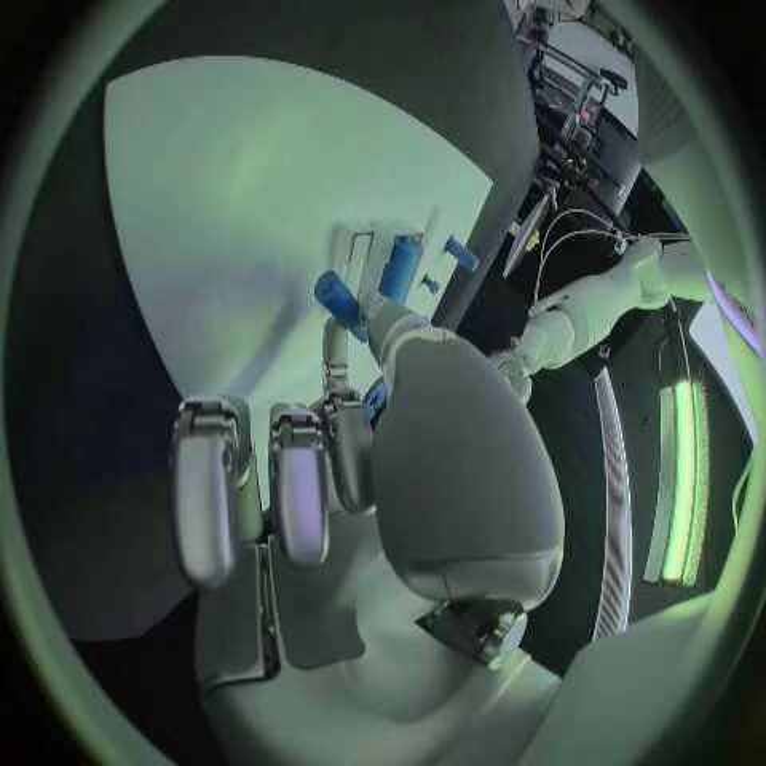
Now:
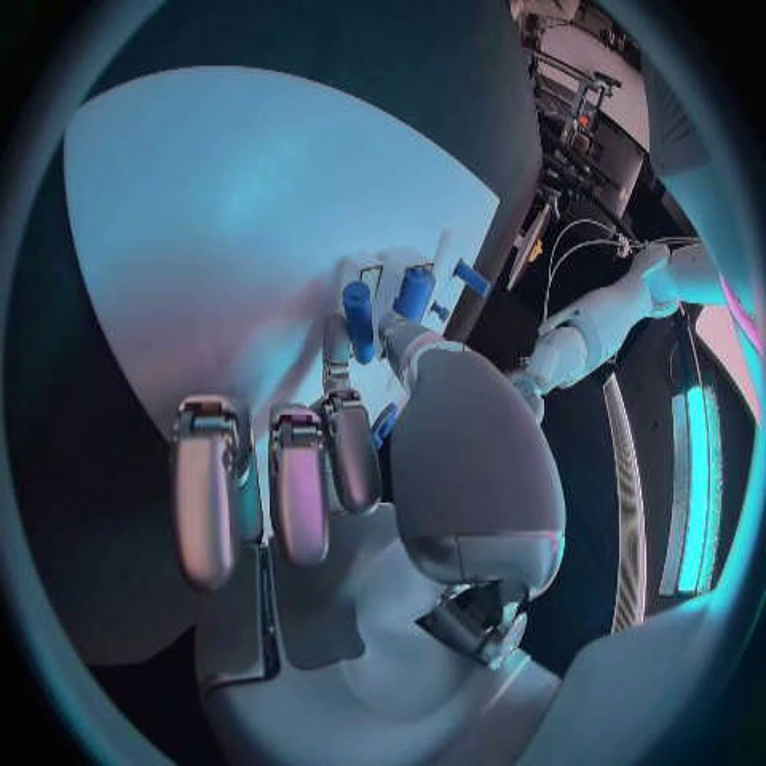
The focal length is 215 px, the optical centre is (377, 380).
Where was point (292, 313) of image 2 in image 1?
[289, 272]
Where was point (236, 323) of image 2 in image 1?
[238, 277]
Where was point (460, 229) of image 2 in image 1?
[451, 207]
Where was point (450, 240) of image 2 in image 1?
[442, 215]
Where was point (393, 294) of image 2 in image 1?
[383, 261]
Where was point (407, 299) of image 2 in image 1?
[397, 266]
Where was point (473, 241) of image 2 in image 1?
[465, 221]
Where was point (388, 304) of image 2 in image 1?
[378, 271]
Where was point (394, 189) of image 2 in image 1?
[387, 164]
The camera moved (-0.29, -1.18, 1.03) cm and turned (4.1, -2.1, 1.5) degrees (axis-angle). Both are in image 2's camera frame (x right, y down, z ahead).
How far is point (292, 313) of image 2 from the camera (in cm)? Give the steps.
In image 1: (289, 272)
Lens distortion: too large to triangulate
Depth by eye ≈ 10.7 cm
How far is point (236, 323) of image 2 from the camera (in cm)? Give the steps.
In image 1: (238, 277)
Lens distortion: too large to triangulate
Depth by eye ≈ 8.4 cm
